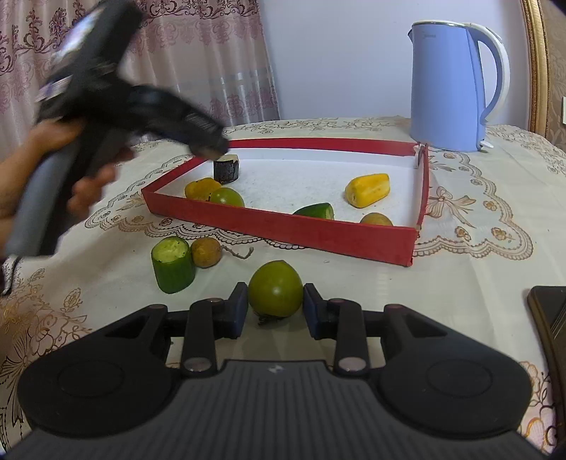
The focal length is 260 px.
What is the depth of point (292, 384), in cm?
5.1
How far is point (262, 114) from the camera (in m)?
1.364
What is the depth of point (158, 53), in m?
0.865
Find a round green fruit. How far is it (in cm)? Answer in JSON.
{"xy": [275, 287], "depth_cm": 13.0}
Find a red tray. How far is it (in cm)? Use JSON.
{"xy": [283, 229], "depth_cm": 21.2}
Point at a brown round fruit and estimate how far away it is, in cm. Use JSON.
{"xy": [205, 252], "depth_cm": 20.3}
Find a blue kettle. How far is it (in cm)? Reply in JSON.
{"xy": [450, 85], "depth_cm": 31.1}
